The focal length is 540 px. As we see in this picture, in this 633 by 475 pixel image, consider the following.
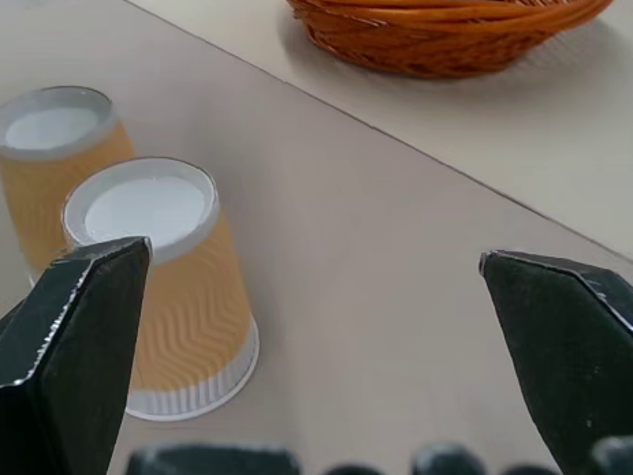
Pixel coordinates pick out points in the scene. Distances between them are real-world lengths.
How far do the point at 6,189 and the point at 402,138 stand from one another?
243 mm

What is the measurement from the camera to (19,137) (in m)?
0.215

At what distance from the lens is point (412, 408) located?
22.0 cm

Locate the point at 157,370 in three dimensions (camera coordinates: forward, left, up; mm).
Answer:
(194, 58, -49)

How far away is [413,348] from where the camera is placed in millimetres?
241

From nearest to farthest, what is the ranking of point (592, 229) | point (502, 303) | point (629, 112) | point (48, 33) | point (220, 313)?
point (502, 303)
point (220, 313)
point (592, 229)
point (629, 112)
point (48, 33)

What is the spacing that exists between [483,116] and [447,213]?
0.375ft

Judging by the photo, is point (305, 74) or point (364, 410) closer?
point (364, 410)

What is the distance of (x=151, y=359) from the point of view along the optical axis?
19.1 cm

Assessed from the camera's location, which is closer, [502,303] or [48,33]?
[502,303]

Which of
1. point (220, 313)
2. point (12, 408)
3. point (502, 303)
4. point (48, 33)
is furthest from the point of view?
point (48, 33)

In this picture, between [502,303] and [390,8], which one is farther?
[390,8]

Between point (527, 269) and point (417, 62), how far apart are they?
335 millimetres

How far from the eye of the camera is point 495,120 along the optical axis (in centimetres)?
38.6

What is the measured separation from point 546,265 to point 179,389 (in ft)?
0.508

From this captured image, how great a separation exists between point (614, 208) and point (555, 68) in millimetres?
174

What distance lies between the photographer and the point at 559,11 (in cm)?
36.1

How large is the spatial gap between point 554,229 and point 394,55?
0.174 m

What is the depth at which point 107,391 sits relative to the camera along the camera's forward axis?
7.4cm

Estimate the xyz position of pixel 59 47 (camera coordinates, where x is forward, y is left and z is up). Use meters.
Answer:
(0.472, 0.233, 0.174)

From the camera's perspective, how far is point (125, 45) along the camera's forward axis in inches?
18.56

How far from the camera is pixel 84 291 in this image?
69 mm

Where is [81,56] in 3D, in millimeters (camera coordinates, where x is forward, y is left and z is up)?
(457, 206, 159)
